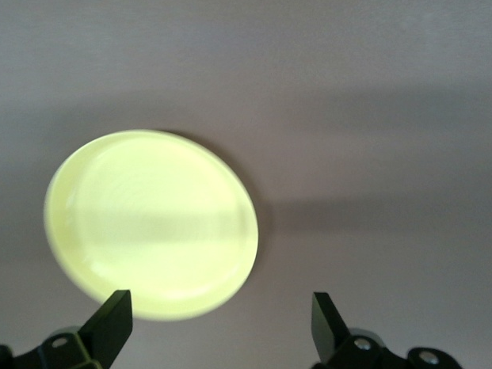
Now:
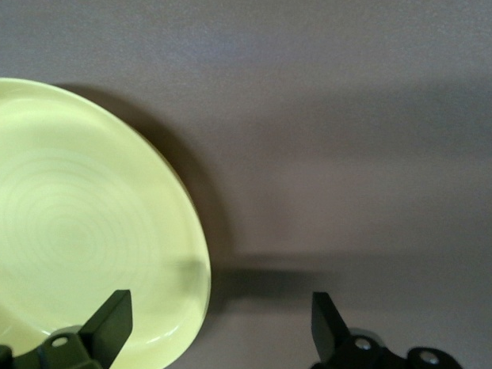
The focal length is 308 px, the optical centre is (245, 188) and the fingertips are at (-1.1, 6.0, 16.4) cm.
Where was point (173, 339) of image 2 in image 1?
[234, 277]
